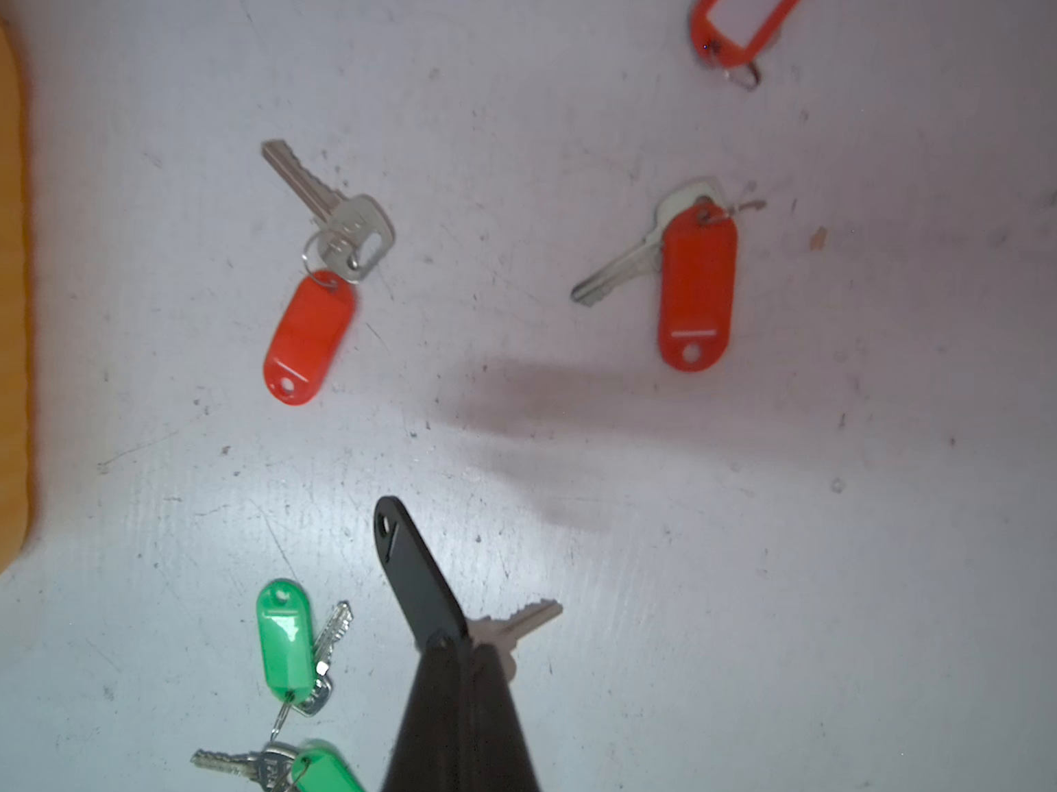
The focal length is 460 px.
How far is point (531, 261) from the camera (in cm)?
15.8
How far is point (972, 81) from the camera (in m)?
0.137
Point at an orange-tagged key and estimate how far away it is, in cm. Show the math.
Location: (315, 320)
Edge pixels: (279, 400), (336, 275)
Span in the image = √((336 - 279)² + (400 - 275)²) = 137 px
Actual span ≈ 4.9 cm
Depth = focal length × actual span / span in the image = 460 × 4.9 / 137 = 16.5 cm
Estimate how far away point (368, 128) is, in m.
0.156
